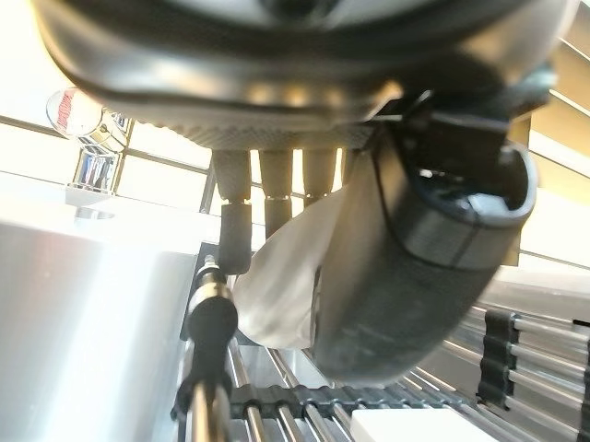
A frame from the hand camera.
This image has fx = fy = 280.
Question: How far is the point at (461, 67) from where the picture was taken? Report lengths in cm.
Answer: It's about 4.4 centimetres away.

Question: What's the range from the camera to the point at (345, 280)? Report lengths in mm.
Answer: Close to 63 millimetres.

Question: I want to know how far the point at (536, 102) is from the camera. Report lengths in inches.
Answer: Somewhere near 2.0 inches.

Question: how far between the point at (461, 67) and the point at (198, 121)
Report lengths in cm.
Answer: Roughly 5.2 centimetres in a straight line.

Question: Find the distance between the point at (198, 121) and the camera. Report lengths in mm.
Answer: 62 millimetres.

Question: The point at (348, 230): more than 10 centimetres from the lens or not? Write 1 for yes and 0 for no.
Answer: 0

